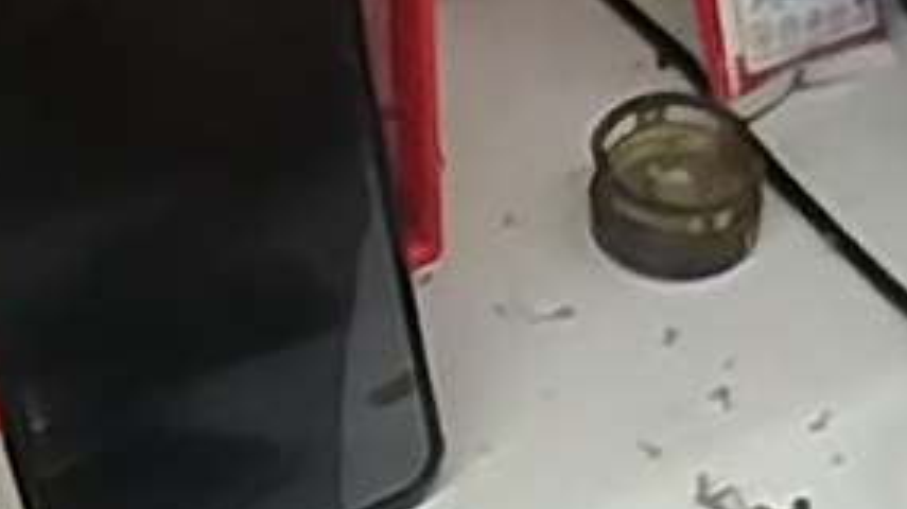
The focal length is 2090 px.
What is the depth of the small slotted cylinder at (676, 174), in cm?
47.6
